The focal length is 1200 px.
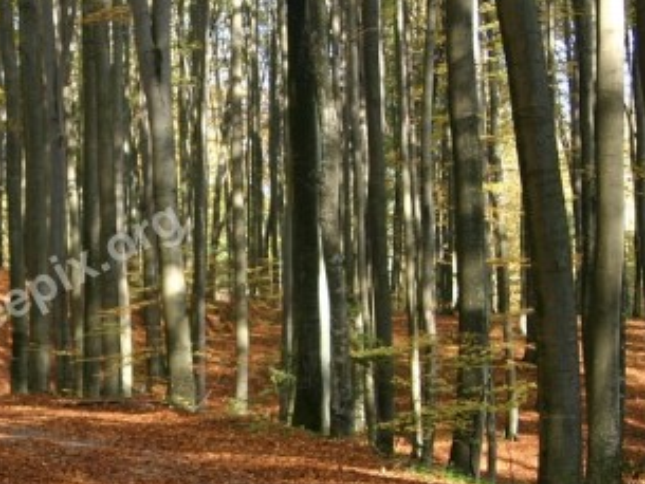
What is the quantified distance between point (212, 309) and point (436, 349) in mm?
22495

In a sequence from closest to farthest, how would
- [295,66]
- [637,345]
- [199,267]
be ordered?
[295,66], [199,267], [637,345]

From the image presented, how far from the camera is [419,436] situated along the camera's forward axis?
18530mm

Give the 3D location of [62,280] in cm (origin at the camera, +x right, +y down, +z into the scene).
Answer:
(-449, 64, 2051)

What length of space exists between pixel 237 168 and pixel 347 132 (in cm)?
365

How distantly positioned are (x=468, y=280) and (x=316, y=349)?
2.76 metres

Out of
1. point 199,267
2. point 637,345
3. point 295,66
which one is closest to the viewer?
point 295,66

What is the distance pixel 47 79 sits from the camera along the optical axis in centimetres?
2017

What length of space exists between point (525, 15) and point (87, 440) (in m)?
7.45

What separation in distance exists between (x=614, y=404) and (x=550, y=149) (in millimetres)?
2429

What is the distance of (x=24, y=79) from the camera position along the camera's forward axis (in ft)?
64.5

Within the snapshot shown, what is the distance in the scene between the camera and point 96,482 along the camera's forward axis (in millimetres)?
11761

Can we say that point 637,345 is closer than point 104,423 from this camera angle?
No

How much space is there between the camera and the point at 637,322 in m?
38.3

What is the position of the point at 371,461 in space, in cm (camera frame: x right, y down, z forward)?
(52, 239, 1316)

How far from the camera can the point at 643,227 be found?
19993 millimetres

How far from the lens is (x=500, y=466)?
23890 millimetres

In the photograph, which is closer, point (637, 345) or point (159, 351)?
point (159, 351)

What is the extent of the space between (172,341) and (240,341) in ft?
17.9

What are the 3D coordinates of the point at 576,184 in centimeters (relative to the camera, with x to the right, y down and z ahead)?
(441, -97, 2263)

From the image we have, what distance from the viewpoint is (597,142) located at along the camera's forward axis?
11727 millimetres

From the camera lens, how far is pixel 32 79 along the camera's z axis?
19.5 meters
